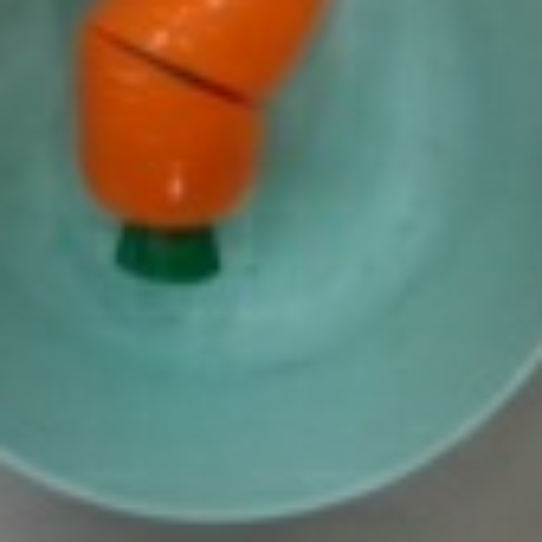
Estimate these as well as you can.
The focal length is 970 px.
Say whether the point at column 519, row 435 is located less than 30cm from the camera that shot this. Yep
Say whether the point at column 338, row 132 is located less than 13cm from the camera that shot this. Nope
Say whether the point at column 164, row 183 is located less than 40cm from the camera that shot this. Yep
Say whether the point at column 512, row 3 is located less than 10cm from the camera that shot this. Nope
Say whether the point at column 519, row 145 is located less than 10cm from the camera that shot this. Nope
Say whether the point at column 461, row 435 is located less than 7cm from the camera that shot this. Nope
